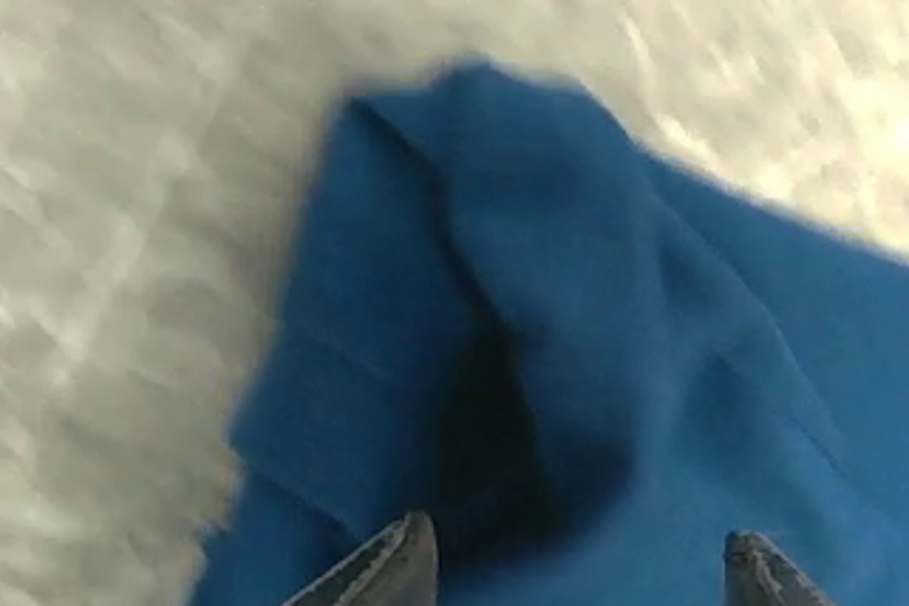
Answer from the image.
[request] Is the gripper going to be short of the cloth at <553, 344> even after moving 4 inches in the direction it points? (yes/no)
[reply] No
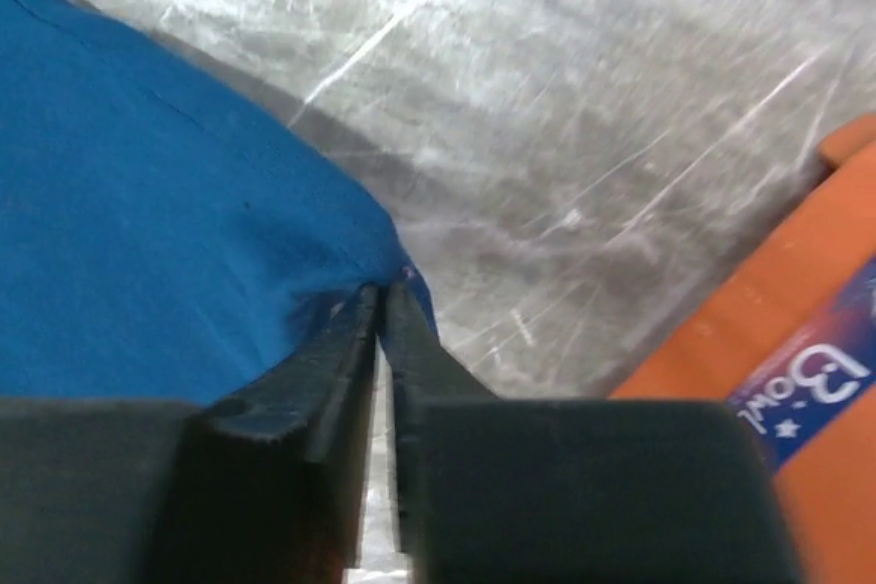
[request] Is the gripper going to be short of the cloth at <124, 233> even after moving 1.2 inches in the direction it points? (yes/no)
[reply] Yes
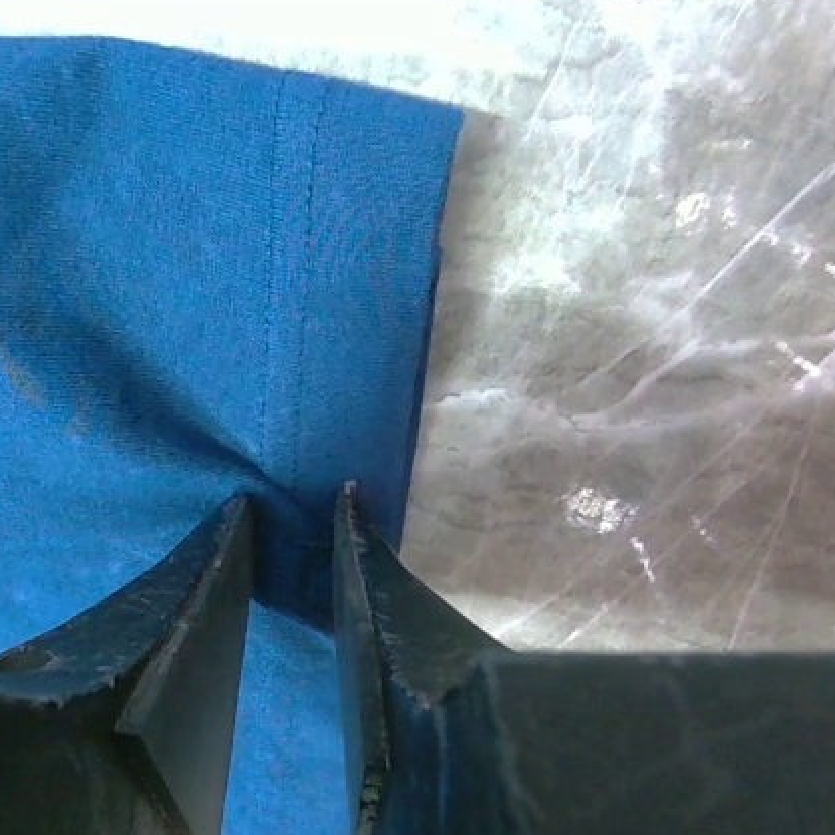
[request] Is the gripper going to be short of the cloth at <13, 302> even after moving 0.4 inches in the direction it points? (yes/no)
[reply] Yes
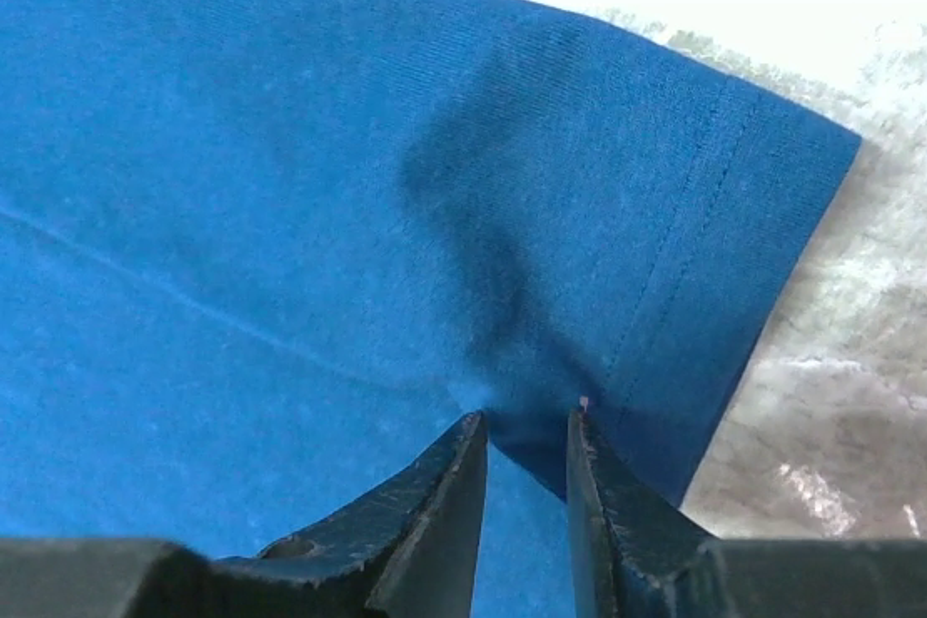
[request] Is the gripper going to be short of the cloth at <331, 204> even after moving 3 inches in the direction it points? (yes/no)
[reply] No
